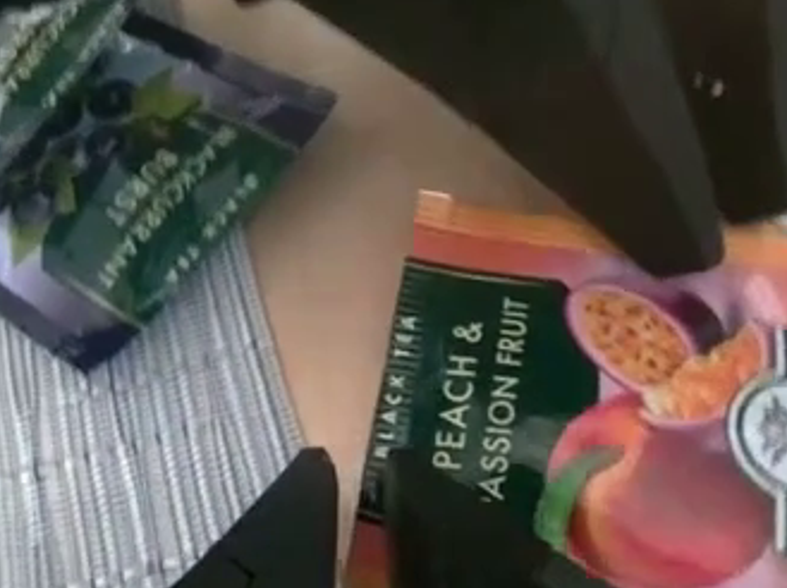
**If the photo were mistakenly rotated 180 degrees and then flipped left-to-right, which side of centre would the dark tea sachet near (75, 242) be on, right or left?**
left

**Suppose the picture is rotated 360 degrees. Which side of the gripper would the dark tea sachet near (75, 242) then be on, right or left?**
left

